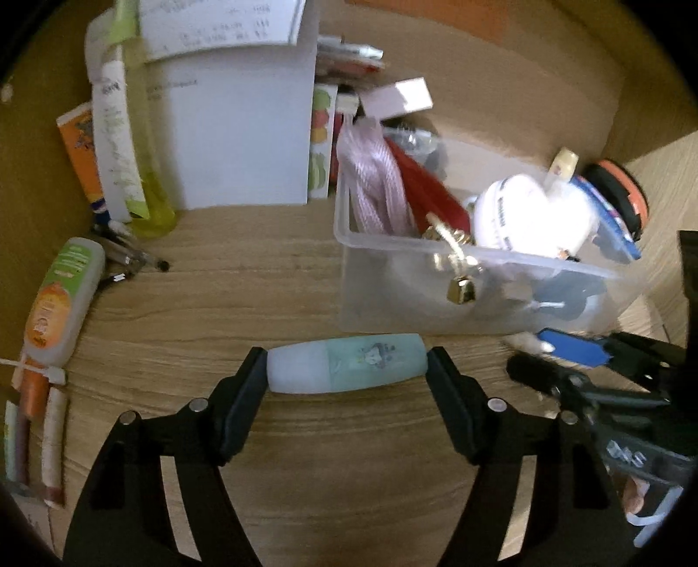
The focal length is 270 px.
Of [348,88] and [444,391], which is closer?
[444,391]

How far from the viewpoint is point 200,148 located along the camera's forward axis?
181 mm

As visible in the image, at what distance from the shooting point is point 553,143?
309mm

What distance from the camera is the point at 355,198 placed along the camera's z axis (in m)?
0.133

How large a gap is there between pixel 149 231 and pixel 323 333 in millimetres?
176

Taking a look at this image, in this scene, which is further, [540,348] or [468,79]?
[468,79]

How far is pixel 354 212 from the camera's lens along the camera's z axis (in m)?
0.137

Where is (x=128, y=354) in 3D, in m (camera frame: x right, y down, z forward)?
(-0.137, 0.045, 0.120)

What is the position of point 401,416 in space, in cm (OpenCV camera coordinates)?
(2.7, 6.9, 12.4)

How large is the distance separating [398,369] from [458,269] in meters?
0.050

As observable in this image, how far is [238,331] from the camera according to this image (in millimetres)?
146

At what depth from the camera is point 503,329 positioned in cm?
15.9

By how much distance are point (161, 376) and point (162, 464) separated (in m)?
0.051

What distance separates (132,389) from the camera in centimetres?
10.7

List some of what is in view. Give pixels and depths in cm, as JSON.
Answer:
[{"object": "full bin", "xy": [436, 301], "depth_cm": 12.9}, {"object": "bottle", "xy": [347, 369], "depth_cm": 10.6}]

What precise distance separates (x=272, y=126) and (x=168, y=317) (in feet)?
0.527

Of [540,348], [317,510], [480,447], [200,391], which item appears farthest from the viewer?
[540,348]

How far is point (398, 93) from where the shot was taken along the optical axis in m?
0.213
